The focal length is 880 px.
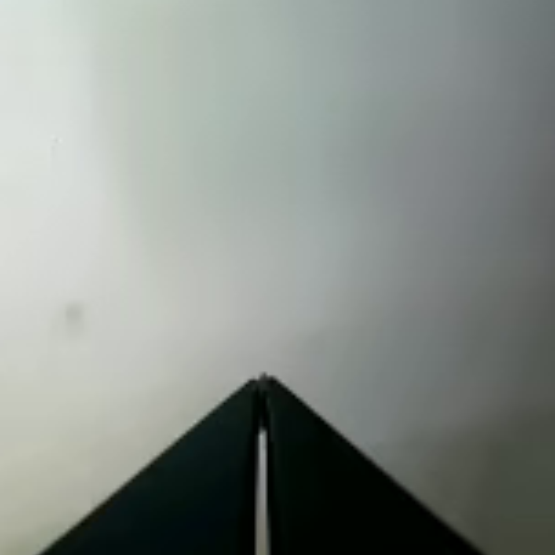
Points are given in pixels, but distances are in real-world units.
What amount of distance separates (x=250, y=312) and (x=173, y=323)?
39mm

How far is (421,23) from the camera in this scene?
445 mm

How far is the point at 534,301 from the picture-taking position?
490 millimetres

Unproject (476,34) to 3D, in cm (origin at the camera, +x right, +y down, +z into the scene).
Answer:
(10.3, -12.6, 45.8)

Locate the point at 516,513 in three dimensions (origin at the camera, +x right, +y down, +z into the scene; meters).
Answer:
(0.132, 0.130, 0.490)

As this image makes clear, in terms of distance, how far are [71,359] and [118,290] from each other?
3.7 centimetres

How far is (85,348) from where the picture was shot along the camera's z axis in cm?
38.3

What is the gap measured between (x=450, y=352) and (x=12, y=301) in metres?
0.229

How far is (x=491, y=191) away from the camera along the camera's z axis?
47.4 centimetres

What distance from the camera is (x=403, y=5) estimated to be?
0.439 m

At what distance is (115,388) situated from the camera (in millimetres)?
389

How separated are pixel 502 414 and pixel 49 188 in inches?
10.66

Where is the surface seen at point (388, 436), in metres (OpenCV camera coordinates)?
(0.057, 0.082, 0.452)

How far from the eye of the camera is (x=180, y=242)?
1.315 ft

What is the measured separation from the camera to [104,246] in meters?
0.386

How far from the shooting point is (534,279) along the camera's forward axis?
0.489 meters

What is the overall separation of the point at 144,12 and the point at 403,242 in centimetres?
17.2

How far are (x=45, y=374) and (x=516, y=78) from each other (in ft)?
0.942
